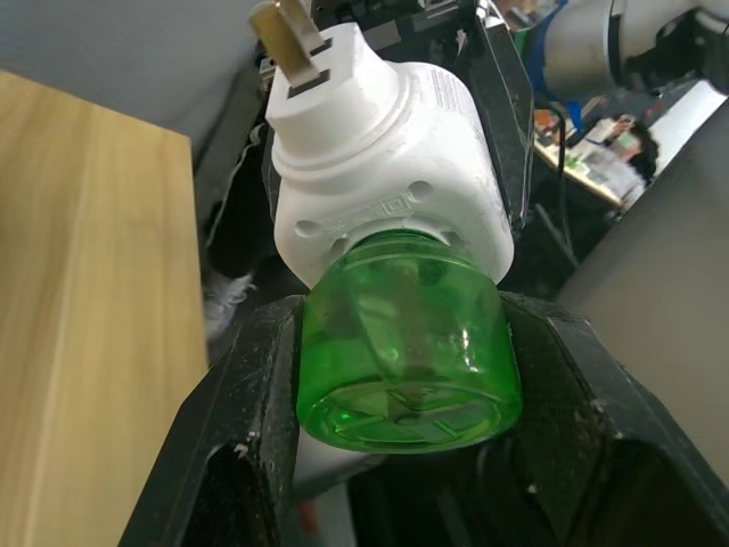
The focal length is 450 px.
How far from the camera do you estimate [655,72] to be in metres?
0.275

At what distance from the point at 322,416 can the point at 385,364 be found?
17 millimetres

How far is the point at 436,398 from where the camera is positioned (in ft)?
0.244

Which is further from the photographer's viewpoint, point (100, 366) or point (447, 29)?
point (100, 366)

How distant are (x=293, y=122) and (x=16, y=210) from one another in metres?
0.357

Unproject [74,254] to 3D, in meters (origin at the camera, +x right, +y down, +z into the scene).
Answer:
(-0.223, -0.013, 0.340)

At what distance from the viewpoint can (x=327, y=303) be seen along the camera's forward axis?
0.269 ft

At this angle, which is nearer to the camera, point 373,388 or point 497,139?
point 373,388

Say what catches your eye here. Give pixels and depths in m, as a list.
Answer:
- green bottle (404,347): 0.073 m

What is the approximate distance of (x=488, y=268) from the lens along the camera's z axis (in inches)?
4.37

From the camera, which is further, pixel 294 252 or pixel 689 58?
pixel 689 58

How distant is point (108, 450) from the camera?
0.264 metres

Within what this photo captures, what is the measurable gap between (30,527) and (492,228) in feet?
0.883

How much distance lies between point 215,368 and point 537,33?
1.135 feet

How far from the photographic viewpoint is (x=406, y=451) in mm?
105

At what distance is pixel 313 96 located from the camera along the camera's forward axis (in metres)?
0.087

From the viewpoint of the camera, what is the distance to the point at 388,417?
82 mm

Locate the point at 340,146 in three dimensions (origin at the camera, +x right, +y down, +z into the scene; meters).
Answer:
(-0.005, -0.024, 0.084)
